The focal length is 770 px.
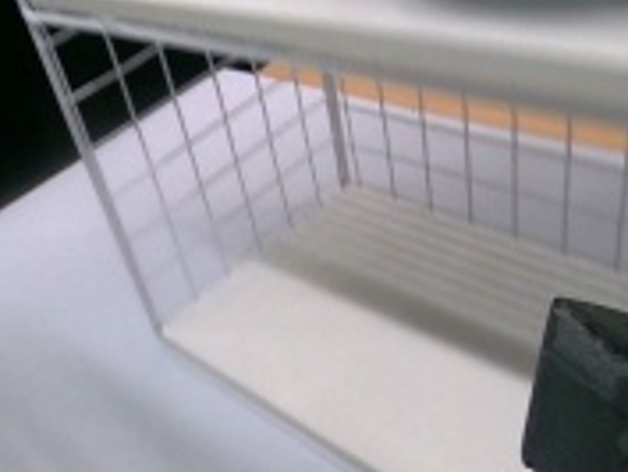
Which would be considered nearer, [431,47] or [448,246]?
[431,47]

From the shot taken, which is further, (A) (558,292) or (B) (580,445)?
(A) (558,292)

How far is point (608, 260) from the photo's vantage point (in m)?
0.403

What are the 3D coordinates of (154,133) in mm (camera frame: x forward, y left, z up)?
(616, 129, 82)

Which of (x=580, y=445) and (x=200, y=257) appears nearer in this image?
(x=580, y=445)

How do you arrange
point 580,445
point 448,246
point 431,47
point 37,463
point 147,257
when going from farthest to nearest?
point 147,257 → point 448,246 → point 37,463 → point 431,47 → point 580,445

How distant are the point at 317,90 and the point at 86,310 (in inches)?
10.63

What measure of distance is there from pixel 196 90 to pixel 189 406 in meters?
0.359

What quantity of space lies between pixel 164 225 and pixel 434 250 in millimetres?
182

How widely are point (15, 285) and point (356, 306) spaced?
0.231m

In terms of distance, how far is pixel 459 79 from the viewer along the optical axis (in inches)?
7.12

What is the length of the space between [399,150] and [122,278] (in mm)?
199

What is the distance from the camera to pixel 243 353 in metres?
0.377

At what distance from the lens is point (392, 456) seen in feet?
1.038

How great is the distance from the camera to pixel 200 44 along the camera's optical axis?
23.9 centimetres

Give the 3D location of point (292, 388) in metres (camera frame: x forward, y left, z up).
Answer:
(0.354, 0.010, -0.070)

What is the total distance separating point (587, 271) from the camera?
38.6cm

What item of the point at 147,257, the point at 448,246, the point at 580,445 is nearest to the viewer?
the point at 580,445

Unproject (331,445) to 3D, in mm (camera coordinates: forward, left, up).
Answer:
(326, -7, -89)

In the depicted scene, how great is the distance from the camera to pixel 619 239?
38.8 cm

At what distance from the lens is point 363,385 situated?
0.348 metres

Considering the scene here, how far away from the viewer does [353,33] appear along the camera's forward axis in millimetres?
193

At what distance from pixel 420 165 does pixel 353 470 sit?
240 mm
